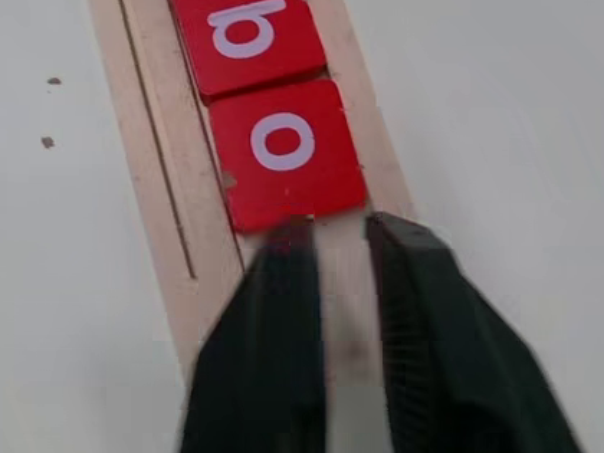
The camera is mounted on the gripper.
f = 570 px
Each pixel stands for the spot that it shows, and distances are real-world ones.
Pixel column 150, row 108 lies at a distance from pixel column 135, row 265 of about 38 mm.
Pixel column 150, row 108 lies at roughly 135 mm from the camera.
Pixel column 148, row 28 lies at roughly 136 mm from the camera.
In the real scene, pixel column 552, row 273 and pixel column 10, row 440 are separated by 138 mm, point to point.
From the lens, pixel column 10, row 440 is about 130 mm away.
distance from pixel column 148, row 28 to pixel column 442, row 225 is roughly 89 mm
Judging by eye, pixel column 552, row 273 is 150 mm from the camera.
